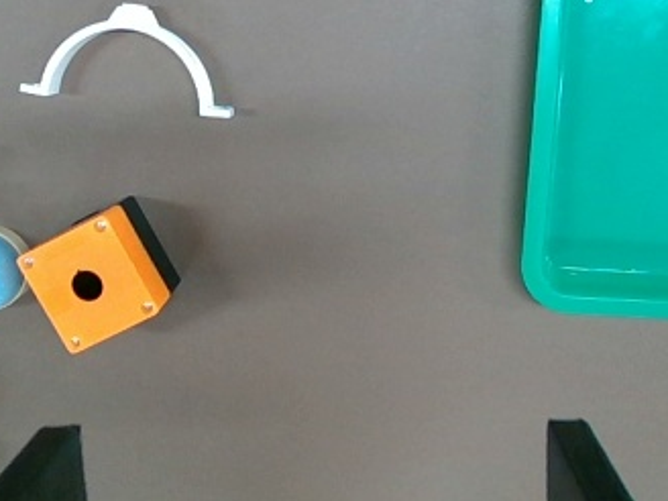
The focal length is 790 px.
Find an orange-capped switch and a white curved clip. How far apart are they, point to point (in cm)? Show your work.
Orange-capped switch: pixel (102, 277), depth ≈ 53.2 cm
White curved clip: pixel (139, 19), depth ≈ 55.3 cm
Gap across the image ≈ 17.9 cm
Depth gap = 55.3 - 53.2 = 2.1 cm
Total distance = √(gap across the image² + depth gap²) = √(17.9² + 2.1²) = 18.0 cm
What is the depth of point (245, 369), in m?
0.61
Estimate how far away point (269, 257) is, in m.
0.59
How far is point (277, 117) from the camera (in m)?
0.58
